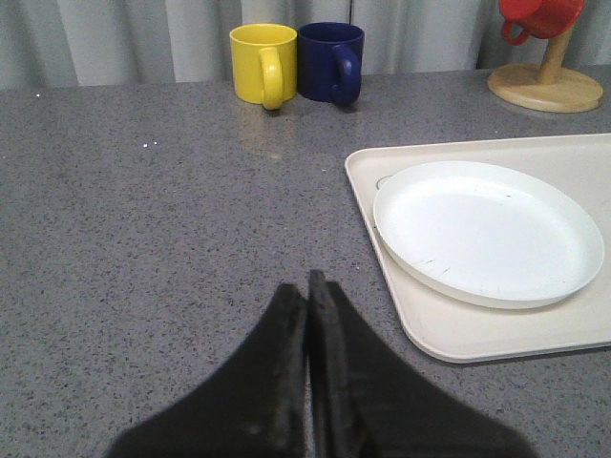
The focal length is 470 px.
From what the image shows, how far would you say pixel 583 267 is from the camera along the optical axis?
1.209 ft

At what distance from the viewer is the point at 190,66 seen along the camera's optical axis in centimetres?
67.2

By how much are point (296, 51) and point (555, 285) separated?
0.415 m

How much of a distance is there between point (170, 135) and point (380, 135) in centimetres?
25.0

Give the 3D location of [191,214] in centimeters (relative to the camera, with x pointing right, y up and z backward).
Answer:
(-10.7, -0.6, -43.5)

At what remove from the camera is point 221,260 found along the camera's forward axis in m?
0.384

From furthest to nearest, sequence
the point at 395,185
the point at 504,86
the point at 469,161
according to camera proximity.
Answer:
the point at 504,86
the point at 469,161
the point at 395,185

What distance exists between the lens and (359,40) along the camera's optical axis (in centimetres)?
59.2

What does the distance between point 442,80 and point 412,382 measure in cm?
67.5

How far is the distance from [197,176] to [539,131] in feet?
1.330

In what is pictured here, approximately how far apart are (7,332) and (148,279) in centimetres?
9.8

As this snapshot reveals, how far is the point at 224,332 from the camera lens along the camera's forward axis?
0.328 meters

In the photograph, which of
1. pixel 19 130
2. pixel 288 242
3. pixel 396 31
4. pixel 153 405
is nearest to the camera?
pixel 153 405

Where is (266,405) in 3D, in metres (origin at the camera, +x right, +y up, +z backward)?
(-0.006, -0.028, -0.067)

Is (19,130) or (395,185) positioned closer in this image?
(395,185)

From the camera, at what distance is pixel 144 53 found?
677mm

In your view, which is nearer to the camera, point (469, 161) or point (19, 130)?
point (469, 161)

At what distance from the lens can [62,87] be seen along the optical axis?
69.0cm

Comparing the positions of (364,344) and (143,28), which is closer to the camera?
(364,344)

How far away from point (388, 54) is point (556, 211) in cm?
38.1

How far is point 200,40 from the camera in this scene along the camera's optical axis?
653mm

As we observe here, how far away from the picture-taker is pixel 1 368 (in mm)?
306

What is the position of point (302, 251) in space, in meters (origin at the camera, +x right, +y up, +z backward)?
(-0.004, -0.037, -0.394)
